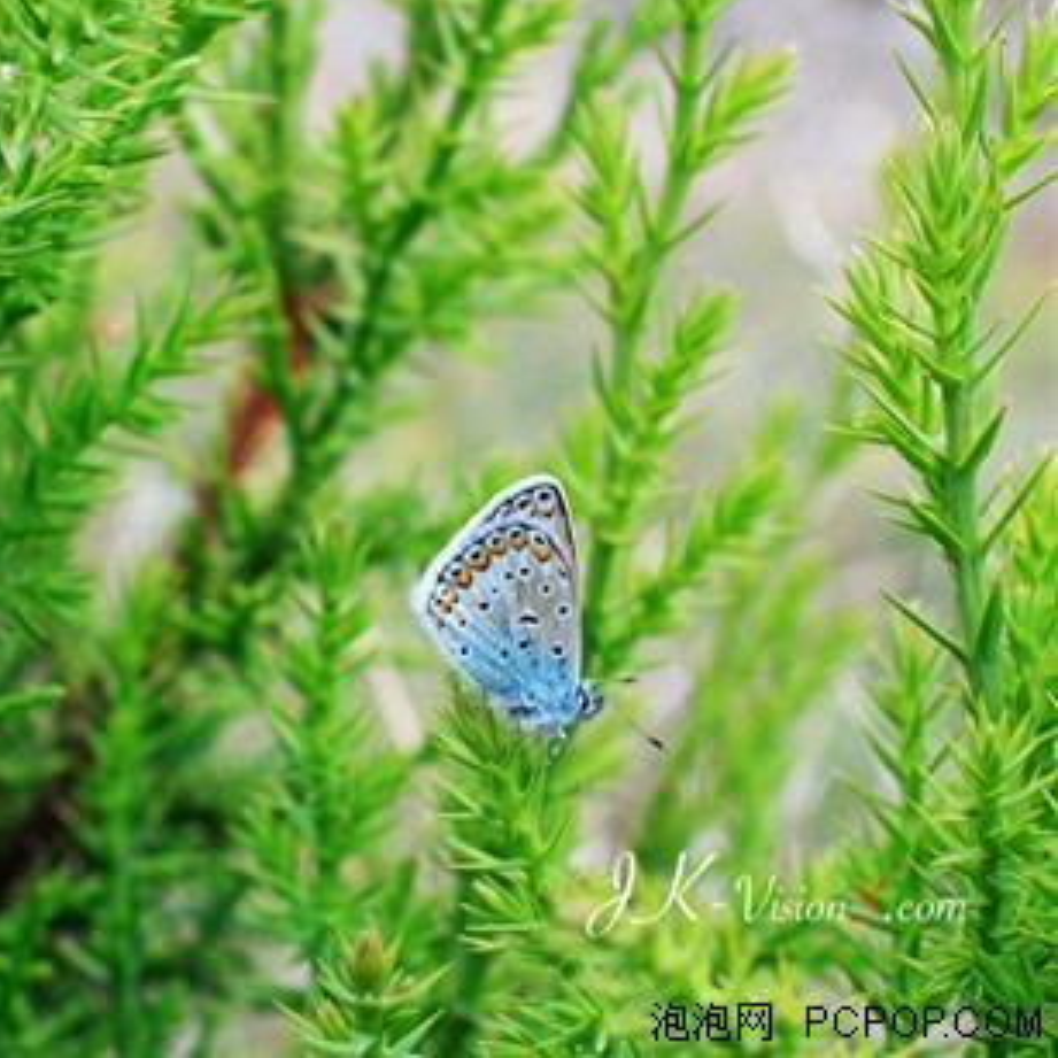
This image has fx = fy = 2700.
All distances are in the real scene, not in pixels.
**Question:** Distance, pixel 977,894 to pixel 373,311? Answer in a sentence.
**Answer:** My estimate is 3 in.

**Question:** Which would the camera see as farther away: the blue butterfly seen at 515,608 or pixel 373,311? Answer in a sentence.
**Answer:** It would be pixel 373,311.

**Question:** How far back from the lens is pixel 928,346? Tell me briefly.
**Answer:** Looks like 6 in.

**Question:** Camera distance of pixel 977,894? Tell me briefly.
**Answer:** Somewhere near 7 in.

